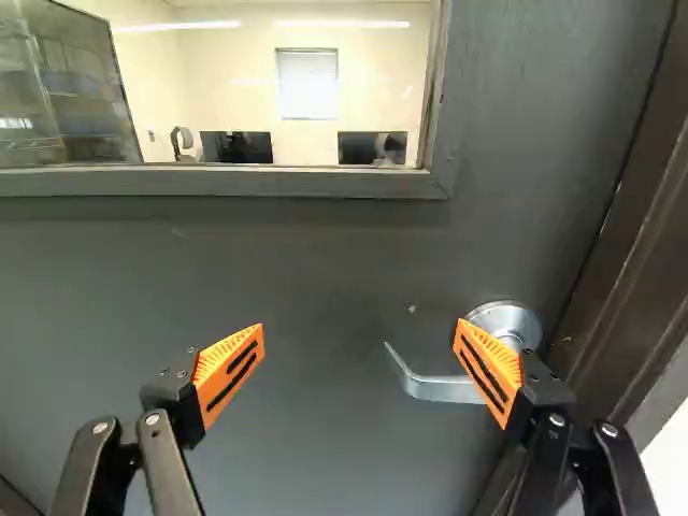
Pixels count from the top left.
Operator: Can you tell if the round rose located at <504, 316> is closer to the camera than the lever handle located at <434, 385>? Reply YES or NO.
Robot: NO
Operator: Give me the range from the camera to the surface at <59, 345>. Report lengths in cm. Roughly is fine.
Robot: 30 centimeters
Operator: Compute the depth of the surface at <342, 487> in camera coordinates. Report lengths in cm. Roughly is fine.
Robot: 41 centimeters
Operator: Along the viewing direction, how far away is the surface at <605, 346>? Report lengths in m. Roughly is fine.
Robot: 0.22 meters
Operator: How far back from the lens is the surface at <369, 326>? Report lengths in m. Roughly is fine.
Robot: 0.27 meters
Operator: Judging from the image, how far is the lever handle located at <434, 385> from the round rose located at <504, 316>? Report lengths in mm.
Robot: 103 millimeters
